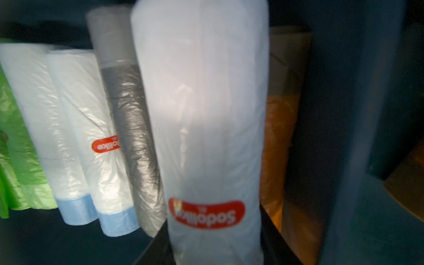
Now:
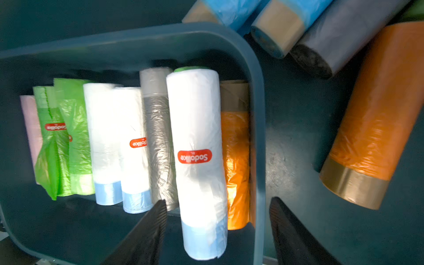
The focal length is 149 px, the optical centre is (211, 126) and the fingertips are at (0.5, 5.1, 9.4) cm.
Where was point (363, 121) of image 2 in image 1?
out of view
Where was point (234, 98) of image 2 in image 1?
[280, 69]
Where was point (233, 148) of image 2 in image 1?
[270, 158]
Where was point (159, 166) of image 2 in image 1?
[143, 181]
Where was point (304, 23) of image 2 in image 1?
out of view
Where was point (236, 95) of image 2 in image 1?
[283, 61]
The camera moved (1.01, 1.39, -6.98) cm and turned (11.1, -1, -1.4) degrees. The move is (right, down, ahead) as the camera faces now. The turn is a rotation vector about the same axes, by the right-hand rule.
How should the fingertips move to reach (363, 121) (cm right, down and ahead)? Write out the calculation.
Same point in image 1: out of view, so can't triangulate
Estimated depth: about 13.4 cm
Right of the camera = (x - centre x) * depth / focal length = (363 - 211) * 13.4 / 149 = 13.7 cm
Down from the camera = (y - centre y) * depth / focal length = (121 - 126) * 13.4 / 149 = -0.4 cm
From the fingertips = (right, down, depth) - fingertips = (13.7, -0.4, 13.4) - (0.5, 5.1, 9.4) = (13.2, -5.5, 4.0) cm
Between the fingers? no
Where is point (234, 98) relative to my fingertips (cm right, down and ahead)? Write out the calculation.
Same point in image 1: (280, 69)
Lens distortion: small
Without the rotation = (280, 69) rotated by (-11.1, 1, 1.4) degrees = (281, 101)
Disparity in x = 281 - 234 = 47 px
Pixels from centre = 281 - 211 = 70 px
Depth = (focal length * move right - pixels from centre * move ahead) / disparity = (149 * 1.01 - 70 * (-6.98)) / 47 = (150.49 - (-488.6)) / 47 = 639.09 / 47 = 13.6 cm
Right of the camera: about 2.2 cm
Down from the camera: about -2.4 cm
From the fingertips = (right, down, depth) - fingertips = (2.2, -2.4, 13.6) - (0.5, 5.1, 9.4) = (1.7, -7.5, 4.2) cm
Between the fingers? no
